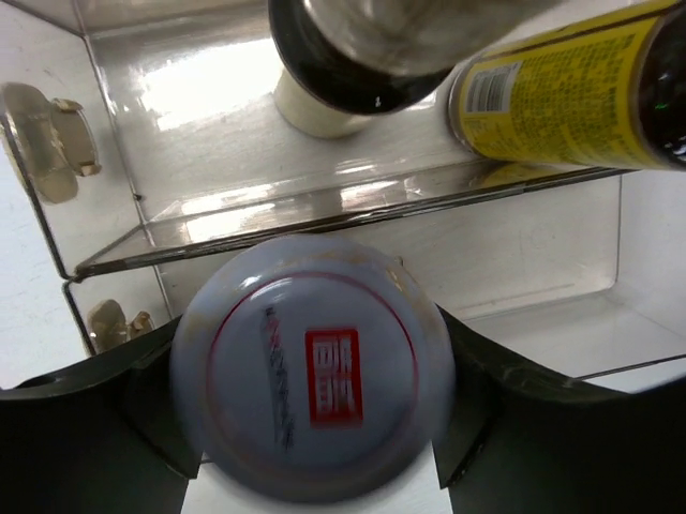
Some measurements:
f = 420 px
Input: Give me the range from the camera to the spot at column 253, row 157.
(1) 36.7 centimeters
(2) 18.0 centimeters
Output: (2) 18.0 centimeters
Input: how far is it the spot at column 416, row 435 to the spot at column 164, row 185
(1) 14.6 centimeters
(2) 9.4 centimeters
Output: (1) 14.6 centimeters
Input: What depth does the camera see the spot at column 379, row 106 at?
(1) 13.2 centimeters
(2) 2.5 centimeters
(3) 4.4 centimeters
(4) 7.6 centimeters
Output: (4) 7.6 centimeters
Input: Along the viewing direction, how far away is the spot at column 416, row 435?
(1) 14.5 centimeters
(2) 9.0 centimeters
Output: (2) 9.0 centimeters
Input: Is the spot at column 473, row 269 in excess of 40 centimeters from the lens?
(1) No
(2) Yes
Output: (1) No
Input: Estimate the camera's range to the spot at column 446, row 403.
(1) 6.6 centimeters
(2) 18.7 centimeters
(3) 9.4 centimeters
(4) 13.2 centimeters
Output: (3) 9.4 centimeters
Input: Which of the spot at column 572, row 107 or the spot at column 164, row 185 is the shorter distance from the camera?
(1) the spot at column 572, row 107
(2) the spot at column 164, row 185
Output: (1) the spot at column 572, row 107
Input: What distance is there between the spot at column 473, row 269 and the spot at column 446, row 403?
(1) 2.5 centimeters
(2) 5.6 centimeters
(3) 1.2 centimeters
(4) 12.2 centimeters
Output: (4) 12.2 centimeters
